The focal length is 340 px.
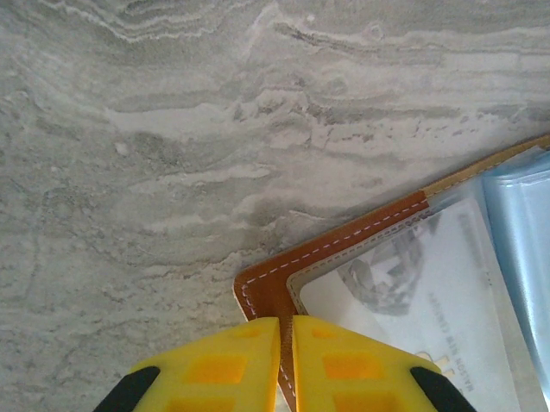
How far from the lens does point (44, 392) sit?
8.5 centimetres

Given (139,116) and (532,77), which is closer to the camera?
(139,116)

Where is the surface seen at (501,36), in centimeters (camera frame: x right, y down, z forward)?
(6.2, -4.7, 9.1)

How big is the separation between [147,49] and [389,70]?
0.193 feet

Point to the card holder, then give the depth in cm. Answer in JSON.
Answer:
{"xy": [267, 288], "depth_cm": 8.9}

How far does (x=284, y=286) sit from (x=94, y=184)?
2.06 inches

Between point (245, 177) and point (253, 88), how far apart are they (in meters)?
0.02

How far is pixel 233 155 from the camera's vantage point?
8.2 centimetres

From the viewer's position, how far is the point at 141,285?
0.276 ft

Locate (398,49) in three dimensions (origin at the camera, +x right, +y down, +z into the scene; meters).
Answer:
(0.032, -0.040, 0.086)

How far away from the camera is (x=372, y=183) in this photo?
9.2 centimetres

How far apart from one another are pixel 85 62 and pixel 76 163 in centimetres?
2.2

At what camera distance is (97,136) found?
75 millimetres

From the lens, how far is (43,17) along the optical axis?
68 millimetres

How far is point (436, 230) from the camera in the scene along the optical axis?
0.10 m

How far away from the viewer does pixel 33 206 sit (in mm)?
75
